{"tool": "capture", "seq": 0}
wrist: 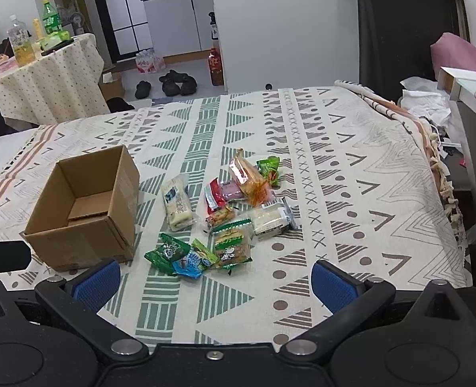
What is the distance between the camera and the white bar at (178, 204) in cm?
48 centimetres
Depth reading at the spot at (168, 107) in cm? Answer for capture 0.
88 centimetres
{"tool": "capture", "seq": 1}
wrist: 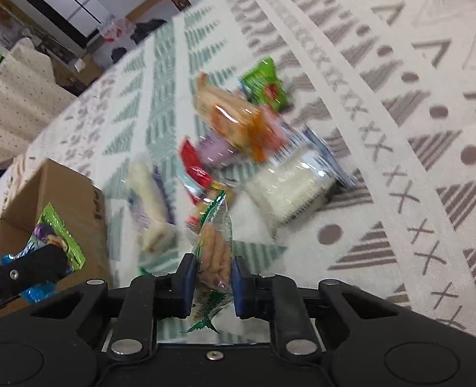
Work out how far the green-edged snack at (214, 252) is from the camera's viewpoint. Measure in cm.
13 centimetres
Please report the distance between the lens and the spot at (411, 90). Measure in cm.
22 centimetres
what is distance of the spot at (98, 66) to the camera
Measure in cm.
195 centimetres
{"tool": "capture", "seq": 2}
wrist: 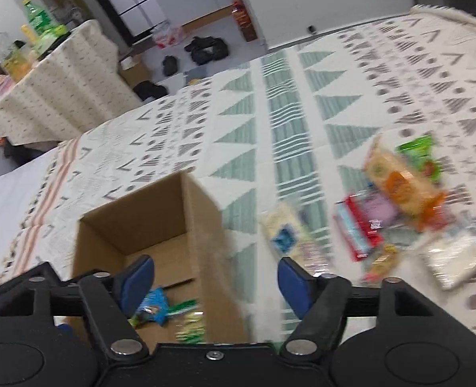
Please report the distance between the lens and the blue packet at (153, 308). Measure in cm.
30 centimetres
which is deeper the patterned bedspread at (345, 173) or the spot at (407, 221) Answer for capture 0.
the patterned bedspread at (345, 173)
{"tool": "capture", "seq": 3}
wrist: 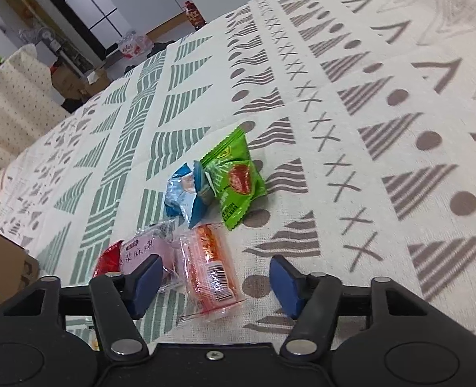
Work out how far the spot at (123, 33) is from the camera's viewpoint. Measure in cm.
280 centimetres
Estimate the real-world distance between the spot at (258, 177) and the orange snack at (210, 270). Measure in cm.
7 centimetres
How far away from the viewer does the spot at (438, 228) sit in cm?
12 centimetres
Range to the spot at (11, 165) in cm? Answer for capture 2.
141 centimetres
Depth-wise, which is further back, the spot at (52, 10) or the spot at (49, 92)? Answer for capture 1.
the spot at (52, 10)
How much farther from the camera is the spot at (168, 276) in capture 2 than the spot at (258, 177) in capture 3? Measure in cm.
15 centimetres
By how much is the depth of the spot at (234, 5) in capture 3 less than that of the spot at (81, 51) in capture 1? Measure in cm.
157 centimetres
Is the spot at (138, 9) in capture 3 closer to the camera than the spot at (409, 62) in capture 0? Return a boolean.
false
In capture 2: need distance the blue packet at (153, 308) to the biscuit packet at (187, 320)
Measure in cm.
5 centimetres
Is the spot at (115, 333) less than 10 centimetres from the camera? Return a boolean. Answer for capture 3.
true
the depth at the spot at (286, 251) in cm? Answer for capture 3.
17 centimetres
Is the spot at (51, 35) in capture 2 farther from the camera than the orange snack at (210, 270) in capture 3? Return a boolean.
true
